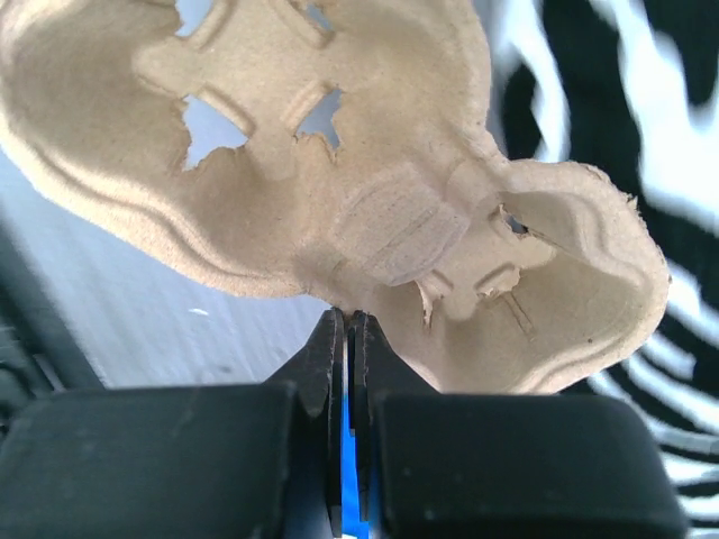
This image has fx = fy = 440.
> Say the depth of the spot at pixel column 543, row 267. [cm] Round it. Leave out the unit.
18
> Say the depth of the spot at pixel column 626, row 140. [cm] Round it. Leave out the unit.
27
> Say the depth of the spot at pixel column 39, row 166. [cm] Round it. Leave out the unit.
10
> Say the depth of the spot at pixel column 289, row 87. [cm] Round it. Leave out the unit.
13
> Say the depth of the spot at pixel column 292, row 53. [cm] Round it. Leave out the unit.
13
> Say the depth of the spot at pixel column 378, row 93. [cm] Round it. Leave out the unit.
12
